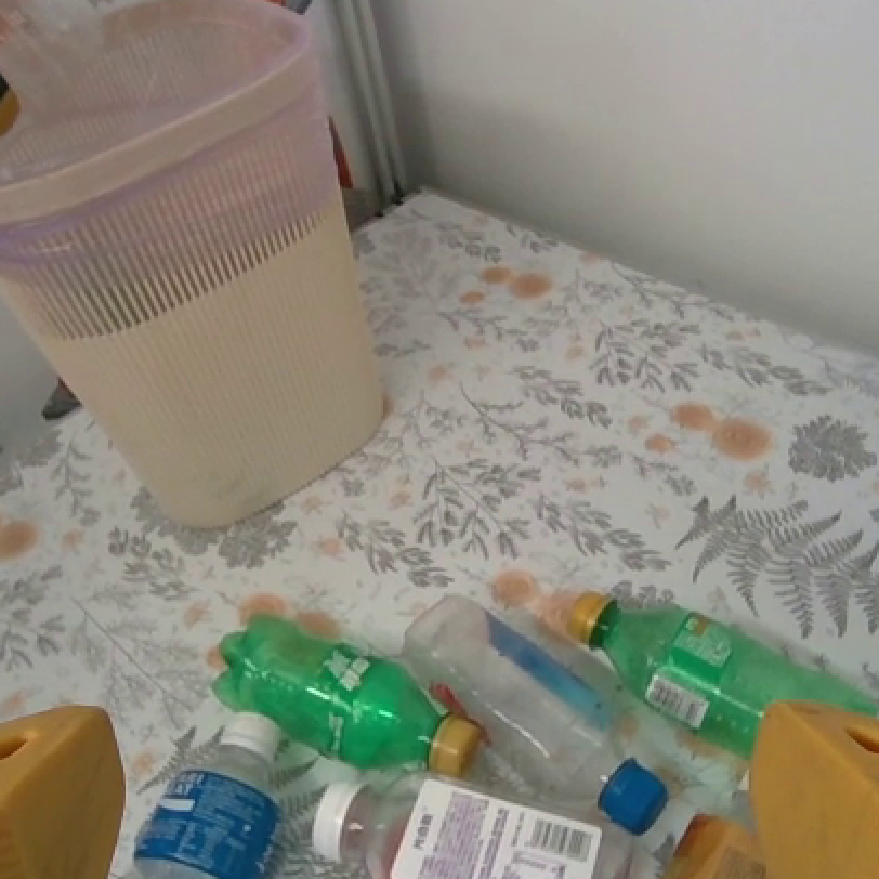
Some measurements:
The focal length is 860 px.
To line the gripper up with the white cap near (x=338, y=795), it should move 2 inches to the left and 11 inches down.
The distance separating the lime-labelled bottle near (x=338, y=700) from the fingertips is 15 inches.
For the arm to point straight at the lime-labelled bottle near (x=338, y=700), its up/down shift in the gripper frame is 10 inches down.
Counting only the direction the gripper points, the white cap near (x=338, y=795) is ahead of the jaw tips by 10 inches.
